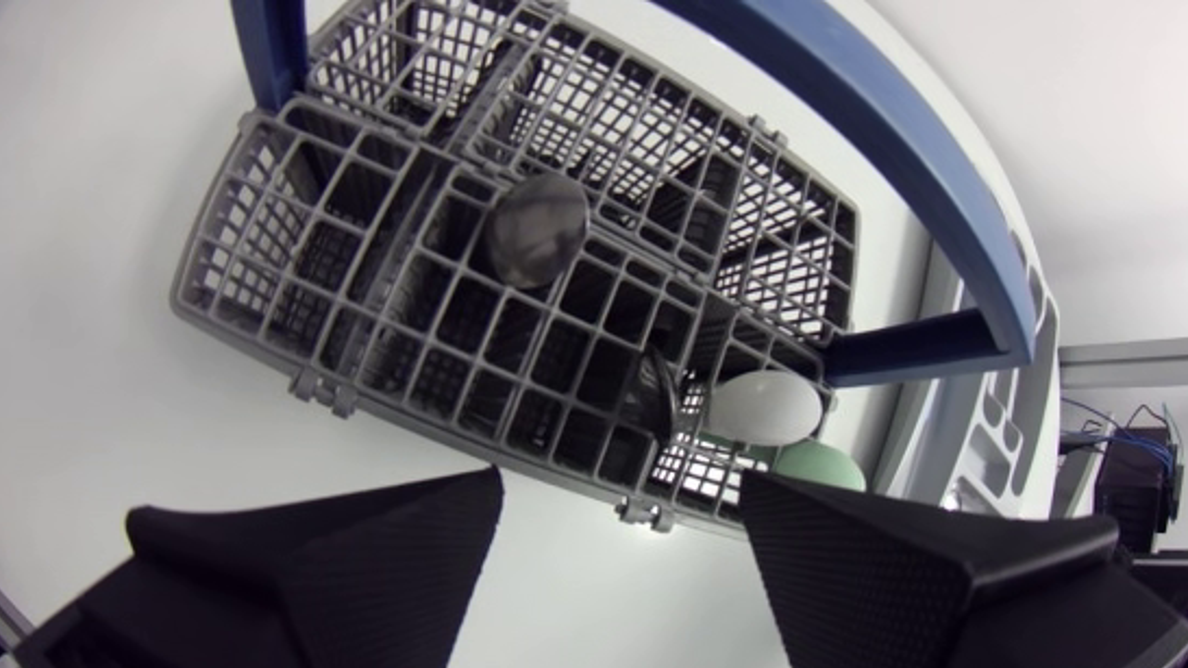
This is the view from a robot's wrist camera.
Quick one: is the grey spoon bowl under 70 millimetres wide? Return a boolean. -> True
Report the depth value at the white spoon. A rough figure will do. Spell it out. -> One hundred thirty-seven millimetres
Which lies at a shorter distance from the camera: the grey spoon bowl or the blue handle? -> The blue handle
If you stretched a string from the white spoon at (x=762, y=407) straight to the grey spoon bowl at (x=538, y=223), how long would it be? A rough figure will do. Spell it out. -> Eighty millimetres
